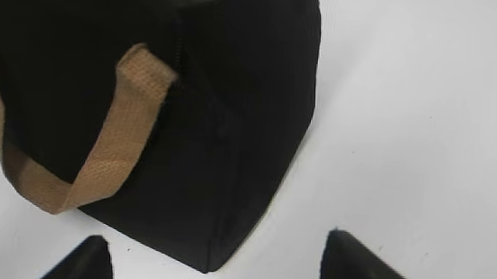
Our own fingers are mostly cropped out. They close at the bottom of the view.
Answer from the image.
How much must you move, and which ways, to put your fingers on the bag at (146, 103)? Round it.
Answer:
The three-part move needed to put the fingertips on the bag at (146, 103) is 3 centimeters to the left, 2 centimeters up and 9 centimeters forward.
